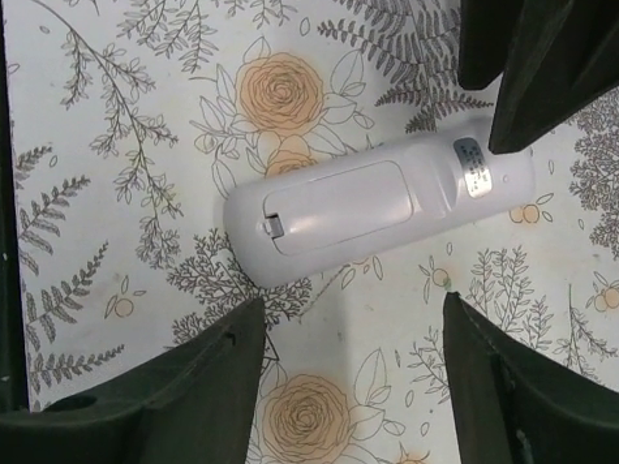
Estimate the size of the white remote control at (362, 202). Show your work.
Real span ~ 14.0 cm
Endpoints: (230, 245), (527, 150)
Span in the image = sqrt((527 - 230)**2 + (245 - 150)**2) = 312 px
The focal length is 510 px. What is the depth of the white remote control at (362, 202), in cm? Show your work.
Depth = focal length * real span / span in the image = 510 * 14.0 / 312 = 22.9 cm
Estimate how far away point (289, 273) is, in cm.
21.8
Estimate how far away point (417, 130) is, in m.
0.248
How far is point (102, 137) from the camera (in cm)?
21.7
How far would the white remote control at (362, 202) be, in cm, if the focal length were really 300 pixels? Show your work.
Depth = focal length * real span / span in the image = 300 * 14.0 / 312 = 13.5 cm
